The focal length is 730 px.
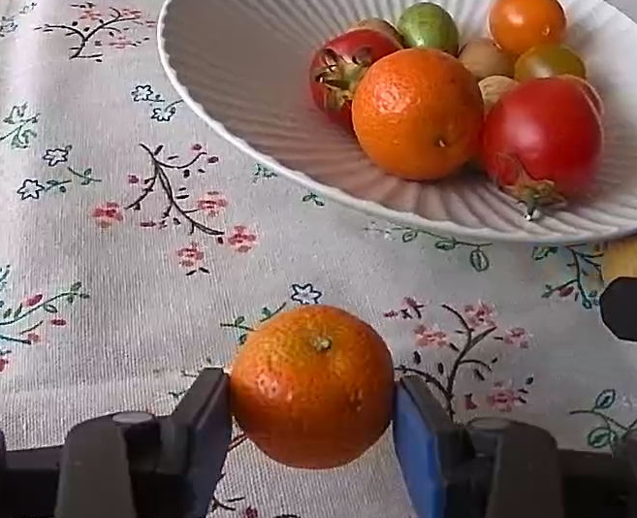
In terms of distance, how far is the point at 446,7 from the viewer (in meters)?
0.32

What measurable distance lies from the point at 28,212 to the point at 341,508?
13.9 centimetres

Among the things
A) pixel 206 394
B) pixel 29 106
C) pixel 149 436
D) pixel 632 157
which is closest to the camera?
pixel 149 436

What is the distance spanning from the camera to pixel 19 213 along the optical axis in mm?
227

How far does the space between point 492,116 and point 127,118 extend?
136mm

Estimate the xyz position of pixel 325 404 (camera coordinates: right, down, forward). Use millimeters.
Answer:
(1, 29, 142)

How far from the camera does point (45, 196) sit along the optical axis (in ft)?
0.76

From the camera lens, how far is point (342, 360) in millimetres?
146

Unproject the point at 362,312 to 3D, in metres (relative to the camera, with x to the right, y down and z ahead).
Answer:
(0.013, 0.016, 0.220)

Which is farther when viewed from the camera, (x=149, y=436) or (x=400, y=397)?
(x=400, y=397)

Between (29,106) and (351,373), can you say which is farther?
(29,106)

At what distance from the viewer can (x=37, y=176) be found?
238mm

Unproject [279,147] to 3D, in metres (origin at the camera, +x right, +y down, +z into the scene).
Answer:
(-0.011, -0.032, 0.209)

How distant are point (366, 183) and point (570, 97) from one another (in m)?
0.07

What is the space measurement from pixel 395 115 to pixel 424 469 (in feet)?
0.40

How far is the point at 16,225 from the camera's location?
224 millimetres

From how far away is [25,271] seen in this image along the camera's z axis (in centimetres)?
21.2

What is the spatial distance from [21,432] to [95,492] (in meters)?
0.11

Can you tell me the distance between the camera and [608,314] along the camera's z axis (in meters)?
0.19

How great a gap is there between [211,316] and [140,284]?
1.00 inches

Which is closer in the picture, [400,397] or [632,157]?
[400,397]

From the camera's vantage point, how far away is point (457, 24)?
28.8cm

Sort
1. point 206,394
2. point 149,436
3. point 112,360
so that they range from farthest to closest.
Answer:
point 112,360 > point 206,394 > point 149,436
